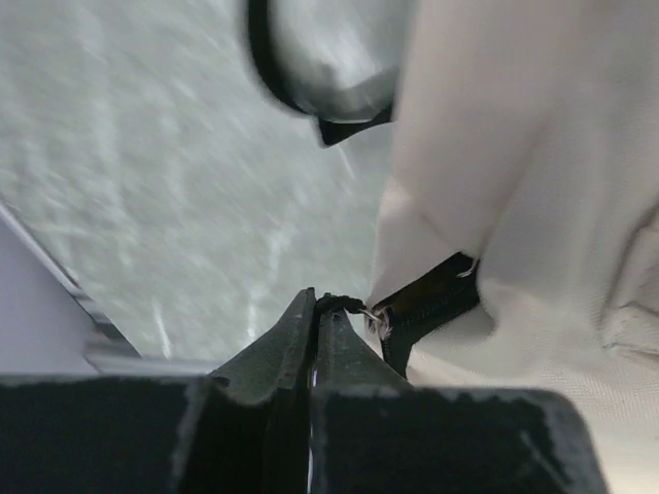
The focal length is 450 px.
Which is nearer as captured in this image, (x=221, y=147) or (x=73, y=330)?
(x=221, y=147)

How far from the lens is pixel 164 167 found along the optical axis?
249 millimetres

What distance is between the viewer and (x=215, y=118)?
0.718 feet

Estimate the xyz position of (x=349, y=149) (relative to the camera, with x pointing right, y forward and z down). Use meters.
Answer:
(0.010, 0.217, -0.047)

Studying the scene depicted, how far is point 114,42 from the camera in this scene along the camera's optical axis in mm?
199

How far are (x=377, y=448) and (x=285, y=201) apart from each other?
0.226 metres

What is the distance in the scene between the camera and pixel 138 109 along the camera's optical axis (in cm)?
22.4

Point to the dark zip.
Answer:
(429,301)

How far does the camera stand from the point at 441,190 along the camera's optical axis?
7.34 inches

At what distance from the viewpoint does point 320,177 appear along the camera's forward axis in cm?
23.4

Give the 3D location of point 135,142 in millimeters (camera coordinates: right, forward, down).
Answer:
(-104, 240, -56)

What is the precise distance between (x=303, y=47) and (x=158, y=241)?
0.572ft

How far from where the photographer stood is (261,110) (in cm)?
21.1

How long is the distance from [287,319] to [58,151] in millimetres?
216

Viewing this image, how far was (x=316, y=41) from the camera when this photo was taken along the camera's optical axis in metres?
0.182

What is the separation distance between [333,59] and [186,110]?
79 mm

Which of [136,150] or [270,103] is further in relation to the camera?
[136,150]

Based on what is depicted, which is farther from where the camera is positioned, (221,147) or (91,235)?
(91,235)
